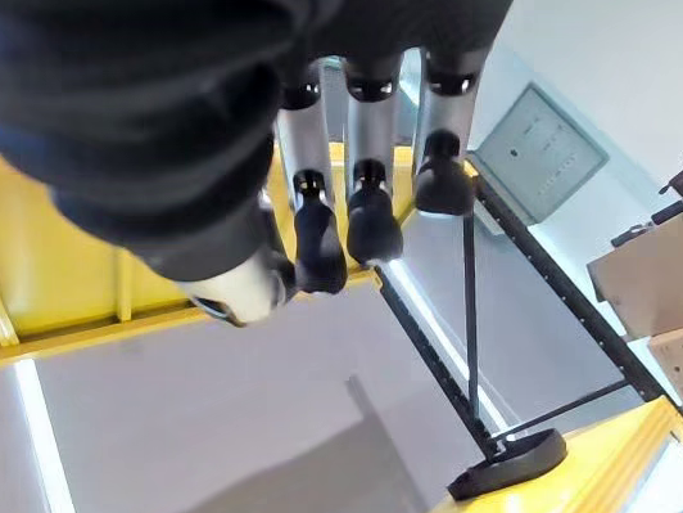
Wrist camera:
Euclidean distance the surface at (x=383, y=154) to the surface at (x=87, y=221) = 98 mm
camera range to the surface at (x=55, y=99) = 47 mm
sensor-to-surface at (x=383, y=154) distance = 140 mm
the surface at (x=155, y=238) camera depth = 66 mm
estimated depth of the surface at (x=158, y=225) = 65 mm
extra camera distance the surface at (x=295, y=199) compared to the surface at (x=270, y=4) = 90 mm
